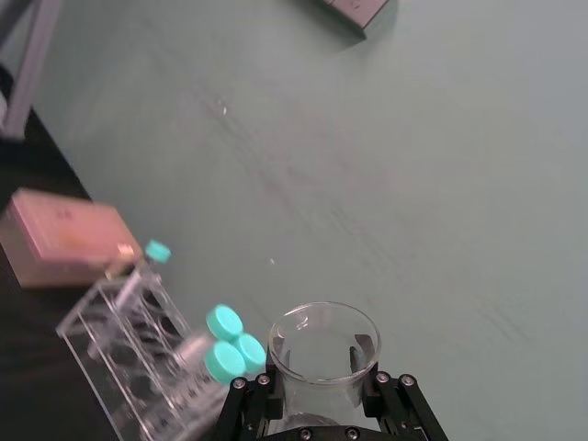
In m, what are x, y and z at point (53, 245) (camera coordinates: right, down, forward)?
(-0.274, 0.028, 0.411)

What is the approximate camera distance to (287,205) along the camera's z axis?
0.744 m

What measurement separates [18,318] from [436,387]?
0.607 metres

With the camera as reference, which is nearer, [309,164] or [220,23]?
[309,164]

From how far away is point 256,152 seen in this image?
0.781 m

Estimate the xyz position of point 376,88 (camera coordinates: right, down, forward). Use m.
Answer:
(0.155, -0.248, 0.675)

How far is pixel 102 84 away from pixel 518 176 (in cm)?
104.6

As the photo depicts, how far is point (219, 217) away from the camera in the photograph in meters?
0.815

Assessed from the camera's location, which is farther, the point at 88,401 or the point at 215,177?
the point at 215,177

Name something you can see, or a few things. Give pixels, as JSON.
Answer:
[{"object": "pink box", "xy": [58, 235]}, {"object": "beaker", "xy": [323, 347]}]

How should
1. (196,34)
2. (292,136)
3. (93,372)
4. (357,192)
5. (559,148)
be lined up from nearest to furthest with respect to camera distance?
(93,372) < (559,148) < (357,192) < (292,136) < (196,34)

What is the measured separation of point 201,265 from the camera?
2.728ft

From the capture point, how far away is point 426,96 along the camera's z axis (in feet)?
2.086

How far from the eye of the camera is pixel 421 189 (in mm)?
633

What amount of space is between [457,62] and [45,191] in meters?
0.726

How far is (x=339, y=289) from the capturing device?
2.260ft

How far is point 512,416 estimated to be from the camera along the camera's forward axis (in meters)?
0.562

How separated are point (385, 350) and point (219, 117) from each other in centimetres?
60.5
